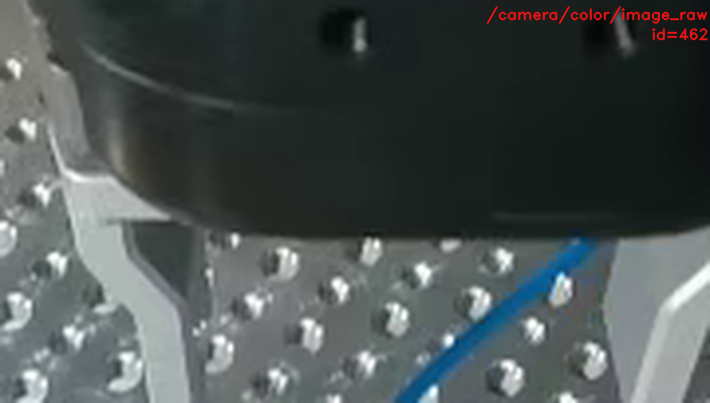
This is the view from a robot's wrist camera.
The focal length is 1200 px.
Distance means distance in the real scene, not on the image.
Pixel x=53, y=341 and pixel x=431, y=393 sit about 82 millimetres from each other.
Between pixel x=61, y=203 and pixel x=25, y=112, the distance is 29 millimetres.
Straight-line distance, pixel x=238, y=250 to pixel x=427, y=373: 53 millimetres.
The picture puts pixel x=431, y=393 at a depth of 255 millimetres.
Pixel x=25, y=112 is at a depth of 291 millimetres.
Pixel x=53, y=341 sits 254 millimetres from the camera.
